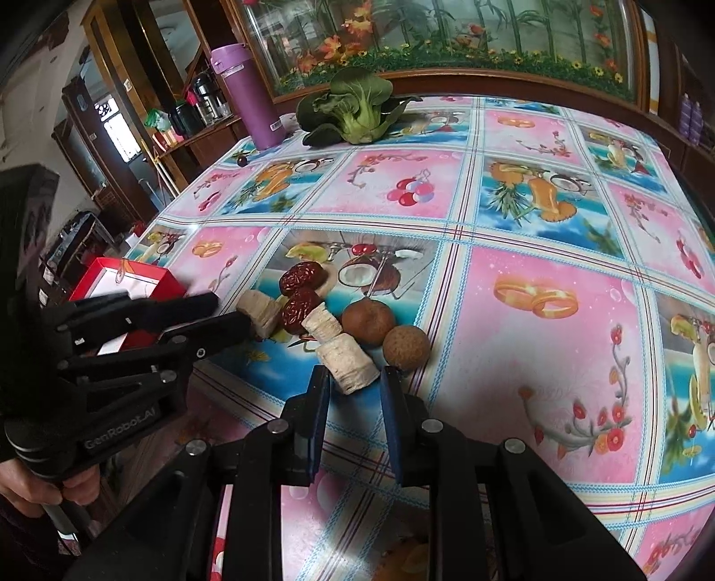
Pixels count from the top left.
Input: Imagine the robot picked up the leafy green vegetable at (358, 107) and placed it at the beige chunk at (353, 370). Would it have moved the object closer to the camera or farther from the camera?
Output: closer
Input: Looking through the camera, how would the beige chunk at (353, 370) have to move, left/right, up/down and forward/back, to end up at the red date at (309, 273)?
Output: left 2.8 cm, then up 4.8 cm, then forward 5.5 cm
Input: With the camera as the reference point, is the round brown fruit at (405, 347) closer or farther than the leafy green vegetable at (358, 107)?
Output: closer
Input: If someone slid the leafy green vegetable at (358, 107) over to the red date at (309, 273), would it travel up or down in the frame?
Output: down
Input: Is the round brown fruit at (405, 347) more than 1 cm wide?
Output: yes
